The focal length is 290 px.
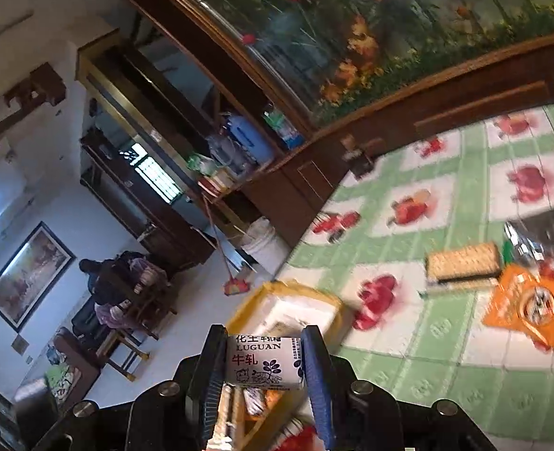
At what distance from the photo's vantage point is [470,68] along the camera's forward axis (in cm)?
81.5

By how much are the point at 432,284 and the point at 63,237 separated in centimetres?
552.2

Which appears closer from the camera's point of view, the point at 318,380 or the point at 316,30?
the point at 318,380

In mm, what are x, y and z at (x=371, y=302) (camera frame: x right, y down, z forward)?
(122, 95, 350)

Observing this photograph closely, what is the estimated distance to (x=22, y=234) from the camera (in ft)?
12.04

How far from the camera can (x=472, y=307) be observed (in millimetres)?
239

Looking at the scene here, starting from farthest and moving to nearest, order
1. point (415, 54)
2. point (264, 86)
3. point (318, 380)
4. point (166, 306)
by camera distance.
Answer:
1. point (166, 306)
2. point (264, 86)
3. point (415, 54)
4. point (318, 380)

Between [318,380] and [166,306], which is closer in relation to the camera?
[318,380]

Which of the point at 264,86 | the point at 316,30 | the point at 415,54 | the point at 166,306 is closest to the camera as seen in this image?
the point at 415,54

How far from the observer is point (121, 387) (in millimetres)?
2540

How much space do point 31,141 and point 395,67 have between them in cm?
392.7

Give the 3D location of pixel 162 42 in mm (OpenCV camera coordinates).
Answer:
(-1552, -2658, 3318)

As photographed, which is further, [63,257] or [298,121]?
[63,257]

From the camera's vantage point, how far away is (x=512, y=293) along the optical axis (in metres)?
0.20

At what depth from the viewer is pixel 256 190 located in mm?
1827

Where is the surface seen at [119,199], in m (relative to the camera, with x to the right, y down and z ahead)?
(-2.732, -0.517, 4.570)

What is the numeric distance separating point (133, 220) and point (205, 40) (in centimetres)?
399.9

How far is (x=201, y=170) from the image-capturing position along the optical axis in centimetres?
210.6

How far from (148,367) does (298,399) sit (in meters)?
2.84

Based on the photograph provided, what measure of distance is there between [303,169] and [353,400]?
1586 mm

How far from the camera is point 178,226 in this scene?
3898 millimetres

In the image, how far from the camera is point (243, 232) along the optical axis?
240.1cm

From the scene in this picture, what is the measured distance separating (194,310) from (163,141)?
67.15 inches
